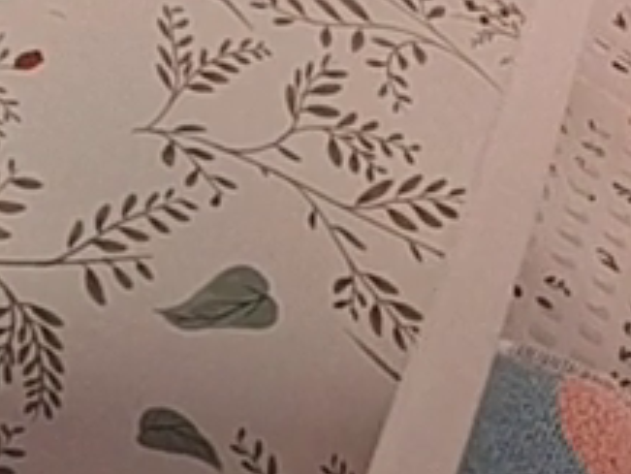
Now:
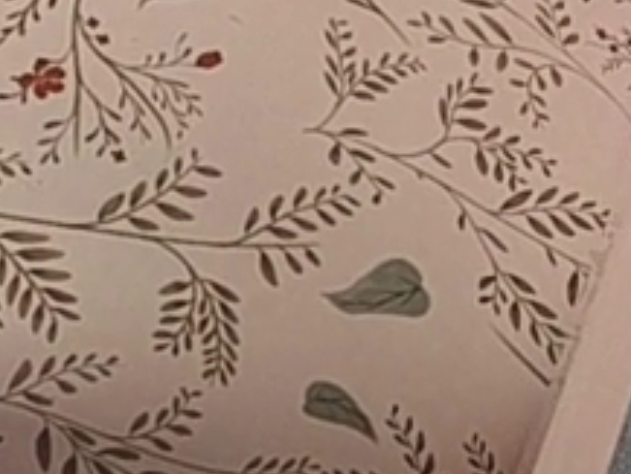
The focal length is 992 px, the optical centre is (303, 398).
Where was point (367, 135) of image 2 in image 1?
[205, 131]
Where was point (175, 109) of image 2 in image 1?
out of view
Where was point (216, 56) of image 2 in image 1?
[36, 56]
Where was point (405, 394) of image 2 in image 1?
[253, 415]
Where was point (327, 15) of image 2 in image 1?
[160, 3]
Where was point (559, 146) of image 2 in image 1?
[423, 130]
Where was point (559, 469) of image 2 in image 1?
out of view
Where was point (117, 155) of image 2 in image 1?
out of view
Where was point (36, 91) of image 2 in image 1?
out of view
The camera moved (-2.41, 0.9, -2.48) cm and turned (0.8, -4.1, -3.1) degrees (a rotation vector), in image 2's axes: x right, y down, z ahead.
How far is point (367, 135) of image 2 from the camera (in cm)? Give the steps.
In image 1: (205, 131)
Lens distortion: too large to triangulate
Depth ≈ 29.7 cm
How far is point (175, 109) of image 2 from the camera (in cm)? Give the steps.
In image 1: out of view, so can't triangulate
Depth ≈ 27.9 cm
